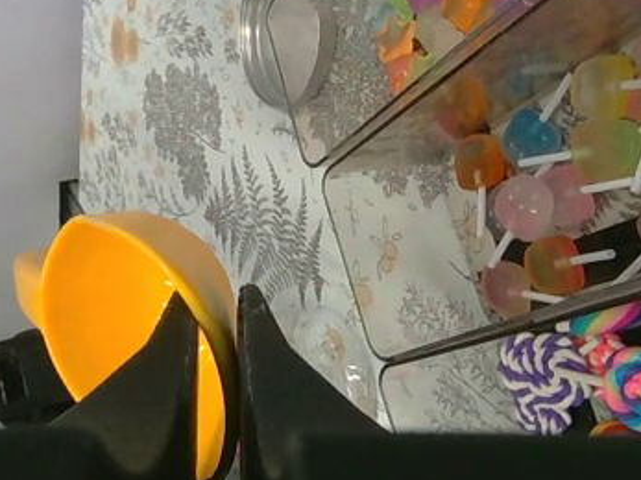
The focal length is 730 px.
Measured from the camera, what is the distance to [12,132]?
80.6cm

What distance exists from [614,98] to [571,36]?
1.14 inches

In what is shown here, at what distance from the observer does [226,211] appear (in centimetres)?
50.7

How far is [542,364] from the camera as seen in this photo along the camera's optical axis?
0.28 m

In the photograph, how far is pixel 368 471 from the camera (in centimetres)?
3.4

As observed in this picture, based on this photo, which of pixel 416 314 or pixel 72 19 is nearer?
pixel 416 314

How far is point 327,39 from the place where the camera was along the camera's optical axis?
1.243 feet

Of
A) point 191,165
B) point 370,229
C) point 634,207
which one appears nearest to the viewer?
point 634,207

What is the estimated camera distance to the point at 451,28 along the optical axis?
294 mm

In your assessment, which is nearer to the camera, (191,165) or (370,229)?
(370,229)

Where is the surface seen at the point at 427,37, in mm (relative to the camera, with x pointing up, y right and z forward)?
(85, 44, 306)

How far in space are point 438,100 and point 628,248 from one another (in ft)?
0.26

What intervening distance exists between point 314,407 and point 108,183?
688 millimetres

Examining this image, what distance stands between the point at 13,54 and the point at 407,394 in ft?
2.03

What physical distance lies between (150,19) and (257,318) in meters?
0.52

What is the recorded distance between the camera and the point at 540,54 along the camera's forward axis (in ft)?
0.77

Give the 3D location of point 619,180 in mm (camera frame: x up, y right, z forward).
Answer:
(20, 96, 245)

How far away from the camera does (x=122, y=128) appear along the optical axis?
676 millimetres

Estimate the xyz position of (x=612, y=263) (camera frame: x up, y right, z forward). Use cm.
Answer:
(-0.7, 9.7, 25.6)

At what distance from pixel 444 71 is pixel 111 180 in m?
0.56

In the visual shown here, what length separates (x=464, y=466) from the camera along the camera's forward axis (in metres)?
0.04

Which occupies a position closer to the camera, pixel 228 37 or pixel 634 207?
pixel 634 207

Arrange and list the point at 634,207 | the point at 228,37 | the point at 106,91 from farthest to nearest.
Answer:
the point at 106,91 → the point at 228,37 → the point at 634,207
